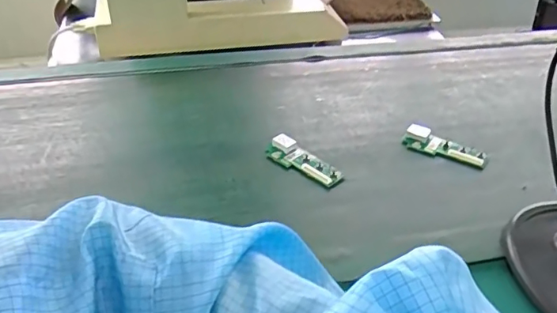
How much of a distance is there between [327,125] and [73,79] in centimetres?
36.9

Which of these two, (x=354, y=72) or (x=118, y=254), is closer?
(x=118, y=254)

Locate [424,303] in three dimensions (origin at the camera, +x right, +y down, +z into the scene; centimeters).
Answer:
(5.8, 5.8, 20.7)

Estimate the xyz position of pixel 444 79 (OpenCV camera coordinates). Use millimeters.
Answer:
(253, -118, 801)

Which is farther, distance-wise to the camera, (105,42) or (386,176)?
(105,42)

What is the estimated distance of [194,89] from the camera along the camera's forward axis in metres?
0.748

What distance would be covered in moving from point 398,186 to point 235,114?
0.784 feet

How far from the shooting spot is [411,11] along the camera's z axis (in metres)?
1.092

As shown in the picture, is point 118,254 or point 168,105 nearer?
point 118,254

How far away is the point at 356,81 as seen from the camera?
2.581 feet

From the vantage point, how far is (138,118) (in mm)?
681

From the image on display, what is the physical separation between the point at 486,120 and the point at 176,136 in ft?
1.340

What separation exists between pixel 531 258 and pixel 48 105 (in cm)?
60.6

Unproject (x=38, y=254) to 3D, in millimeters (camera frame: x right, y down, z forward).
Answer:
(-109, 44, 237)

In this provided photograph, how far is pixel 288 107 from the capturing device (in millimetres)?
712

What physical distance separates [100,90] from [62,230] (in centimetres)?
51.9

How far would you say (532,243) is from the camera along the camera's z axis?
0.492 m

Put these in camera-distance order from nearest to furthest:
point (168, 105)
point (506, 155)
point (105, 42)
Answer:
point (506, 155) < point (168, 105) < point (105, 42)

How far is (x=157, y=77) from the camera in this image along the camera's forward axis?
789 millimetres

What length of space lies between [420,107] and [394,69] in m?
0.125

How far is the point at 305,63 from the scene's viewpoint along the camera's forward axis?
2.728 feet

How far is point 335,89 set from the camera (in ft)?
2.502

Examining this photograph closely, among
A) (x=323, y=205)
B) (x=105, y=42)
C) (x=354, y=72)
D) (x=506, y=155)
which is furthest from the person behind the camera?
(x=105, y=42)
